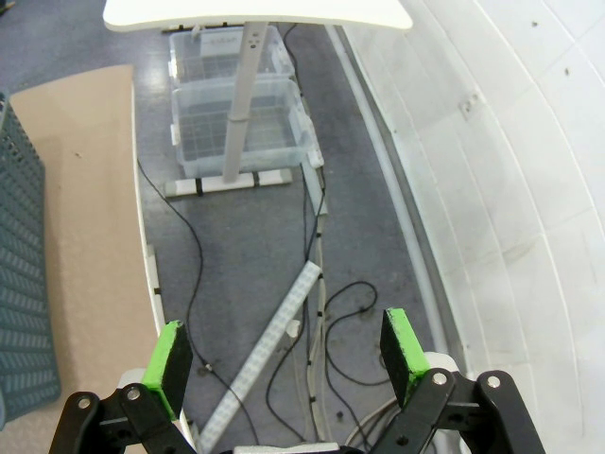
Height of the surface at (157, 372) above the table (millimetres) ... 227
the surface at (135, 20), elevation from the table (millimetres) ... 0
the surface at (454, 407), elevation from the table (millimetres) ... 268
